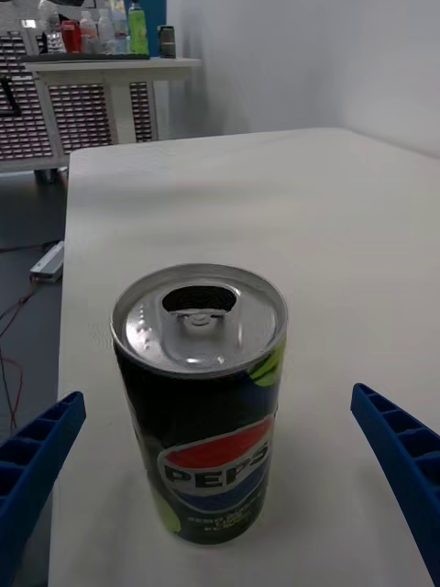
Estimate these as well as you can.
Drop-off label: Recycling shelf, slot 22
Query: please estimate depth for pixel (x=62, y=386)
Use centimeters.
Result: about 21.4 cm
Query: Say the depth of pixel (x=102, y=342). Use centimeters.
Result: about 24.5 cm
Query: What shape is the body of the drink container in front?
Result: A cylinder
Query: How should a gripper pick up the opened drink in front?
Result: Grip it gently around the sides and keep it upright, since it's open and could spill or dent.
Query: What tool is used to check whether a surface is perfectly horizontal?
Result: A spirit level
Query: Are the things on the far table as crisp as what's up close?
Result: No, the items on the far table look softer and less detailed than the foreground.
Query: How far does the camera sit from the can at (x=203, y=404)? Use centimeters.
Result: about 9.1 cm
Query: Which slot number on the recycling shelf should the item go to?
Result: It should go to slot 22.
